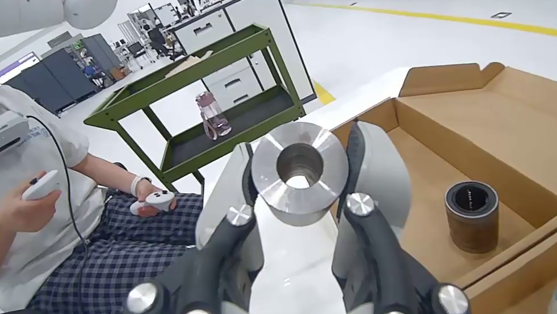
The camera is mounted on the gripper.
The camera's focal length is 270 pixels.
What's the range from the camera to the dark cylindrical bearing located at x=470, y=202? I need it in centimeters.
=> The camera is 30.4 cm from the dark cylindrical bearing located at x=470, y=202.
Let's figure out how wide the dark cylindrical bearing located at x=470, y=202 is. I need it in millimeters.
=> I'd estimate 50 mm.
